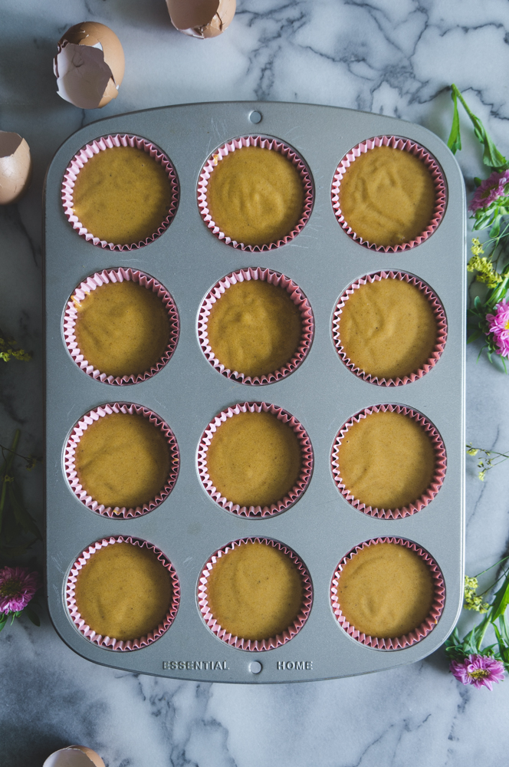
**what is distance between the cracked eggshell at (89, 65) and the pink pleated cupcake liner at (83, 491)
A) 26.0 centimeters
B) 102.8 centimeters
C) 51.7 centimeters**
A) 26.0 centimeters

**From the muffin tin at (219, 392), how far is the spot at pixel (405, 383)?
A) 11.3 centimeters
B) 16.5 centimeters**
A) 11.3 centimeters

**Checking: how far is the cracked eggshell at (89, 65) from my camera right now?
A) 57.3 centimeters
B) 39.7 centimeters**
B) 39.7 centimeters

**Tell me if the pink pleated cupcake liner at (83, 491) is nearer to the camera than 100 centimeters.
A) Yes
B) No**
A) Yes

**How long would a straight line from the spot at pixel (90, 411) to the spot at pixel (276, 47) be?
A) 41.6 centimeters
B) 64.8 centimeters
C) 26.7 centimeters
D) 100.9 centimeters**
C) 26.7 centimeters

